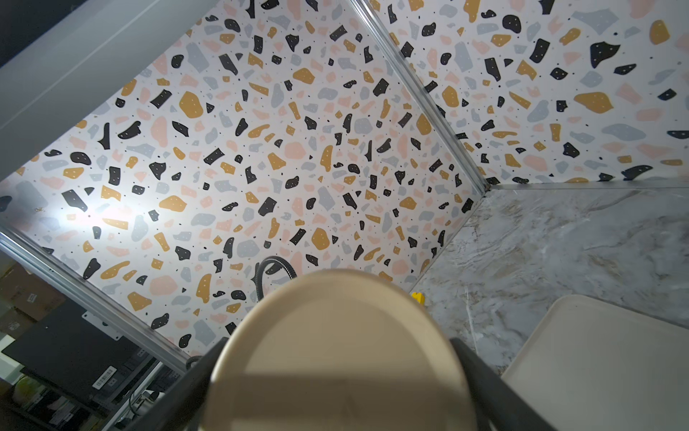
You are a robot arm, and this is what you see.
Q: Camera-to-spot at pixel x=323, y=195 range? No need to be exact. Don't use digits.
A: Thirty inches.
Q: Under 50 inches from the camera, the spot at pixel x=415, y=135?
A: Yes.
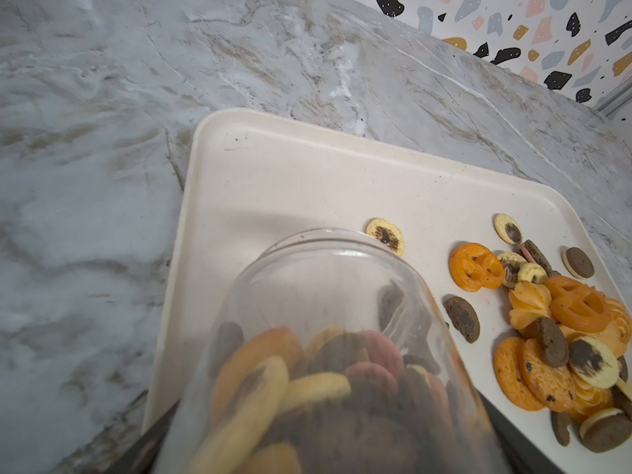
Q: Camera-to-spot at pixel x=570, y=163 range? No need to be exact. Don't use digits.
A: Fifteen inches.
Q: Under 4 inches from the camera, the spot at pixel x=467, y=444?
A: Yes.
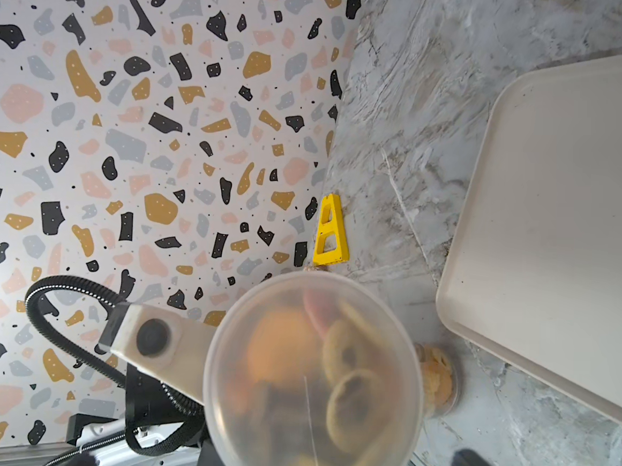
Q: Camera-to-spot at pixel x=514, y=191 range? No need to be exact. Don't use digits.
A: Sixteen inches.
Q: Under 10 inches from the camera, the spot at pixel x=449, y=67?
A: No.
